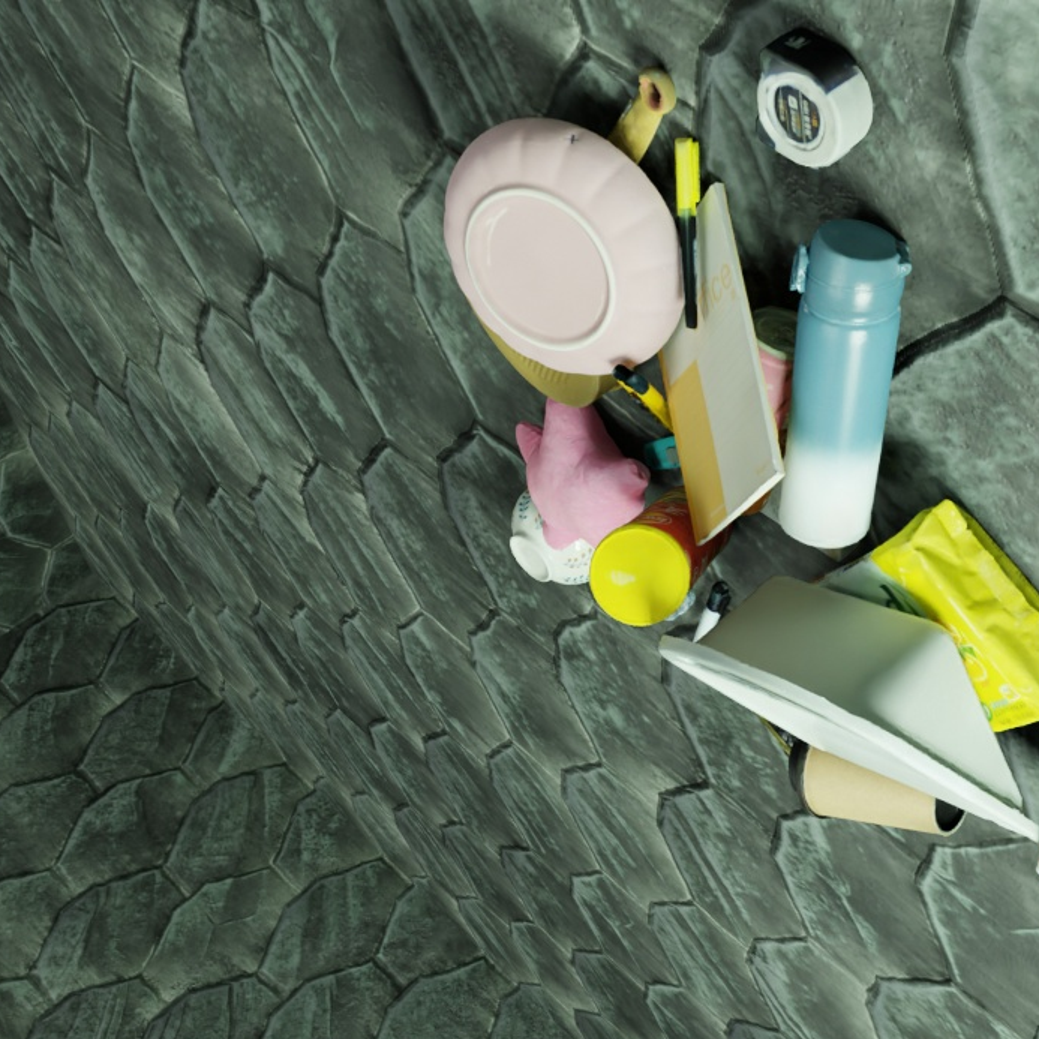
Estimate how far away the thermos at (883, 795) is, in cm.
115.7
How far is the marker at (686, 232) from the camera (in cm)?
91.0
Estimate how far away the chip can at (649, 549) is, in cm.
104.6
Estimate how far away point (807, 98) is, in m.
0.77
